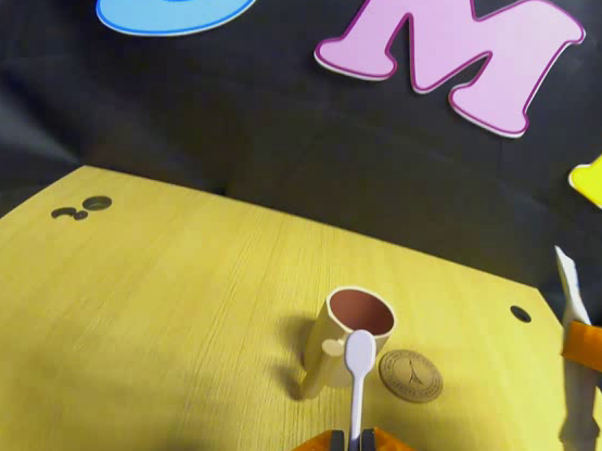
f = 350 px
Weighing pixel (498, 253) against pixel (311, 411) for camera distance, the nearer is pixel (311, 411).
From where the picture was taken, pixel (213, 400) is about two hundred eighty-seven millimetres away.
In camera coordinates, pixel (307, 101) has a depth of four hundred ninety-seven millimetres.
